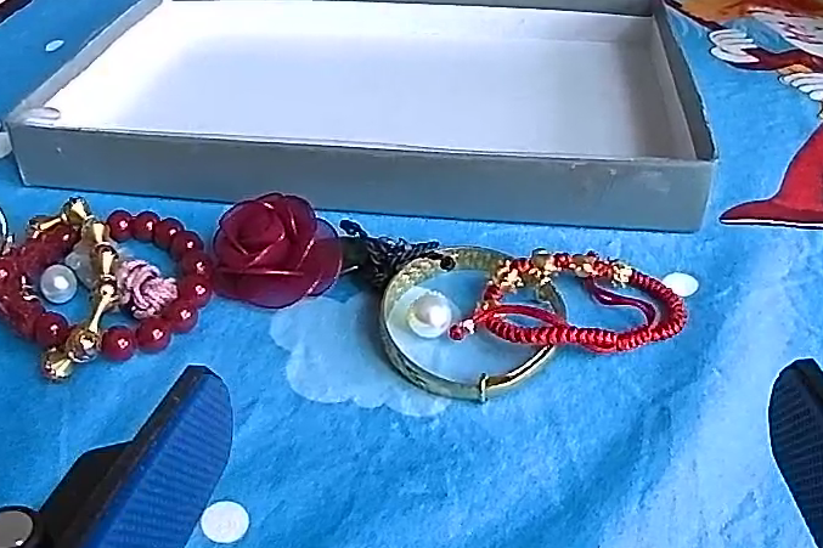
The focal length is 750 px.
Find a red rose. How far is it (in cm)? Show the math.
Pixel: (277, 255)
Opposite edges: (277, 193), (277, 308)
Span in the image = 308 - 193 = 115 px
Actual span ≈ 3.9 cm
Depth = focal length × actual span / span in the image = 750 × 3.9 / 115 = 25.4 cm
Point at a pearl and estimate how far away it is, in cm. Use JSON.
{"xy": [433, 316], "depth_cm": 22.9}
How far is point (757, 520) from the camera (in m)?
0.178
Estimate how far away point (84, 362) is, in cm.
21.1
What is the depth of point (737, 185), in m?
0.310
